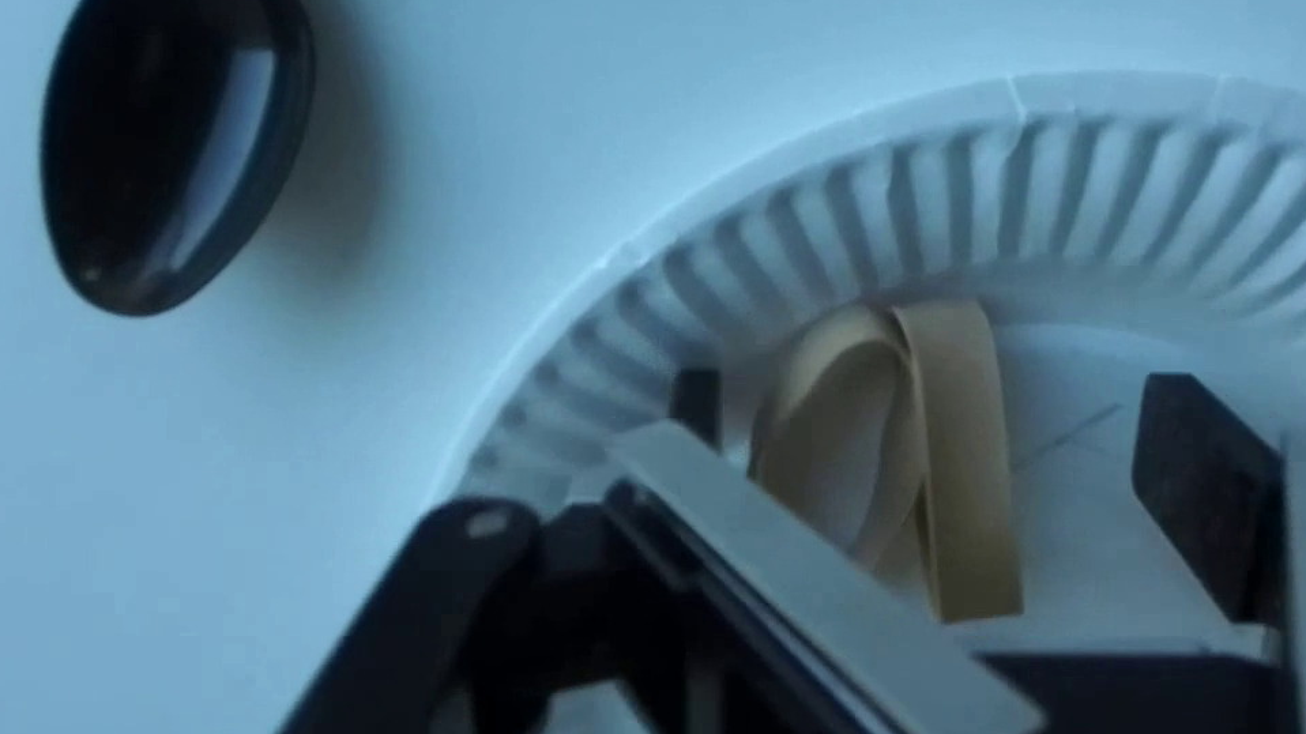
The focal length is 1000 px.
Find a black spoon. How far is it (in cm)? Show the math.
Location: (185, 60)
Edges: (68, 24), (311, 72)
Apparent span = sqrt((311 - 68)^2 + (72 - 24)^2) = 248 px
Real span ≈ 3.4 cm
Depth = focal length * real span / apparent span = 1000 * 3.4 / 248 = 13.7 cm
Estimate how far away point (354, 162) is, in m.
0.160
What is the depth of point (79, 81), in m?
0.145
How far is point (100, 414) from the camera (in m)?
0.173
